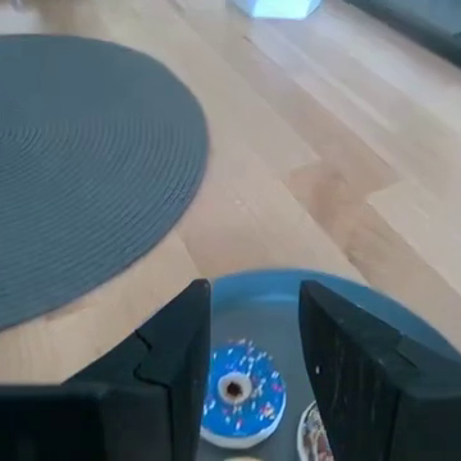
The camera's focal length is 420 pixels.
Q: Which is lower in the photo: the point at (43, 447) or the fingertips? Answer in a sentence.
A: In the photo, the point at (43, 447) appears lower than the fingertips.
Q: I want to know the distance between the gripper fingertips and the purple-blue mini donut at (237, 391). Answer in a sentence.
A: It's 0.103m.
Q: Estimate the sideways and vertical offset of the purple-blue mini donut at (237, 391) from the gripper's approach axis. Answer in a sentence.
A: Move the gripper 0.004m to the left and 0.083m down.
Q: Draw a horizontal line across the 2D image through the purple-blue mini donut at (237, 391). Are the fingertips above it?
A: Yes.
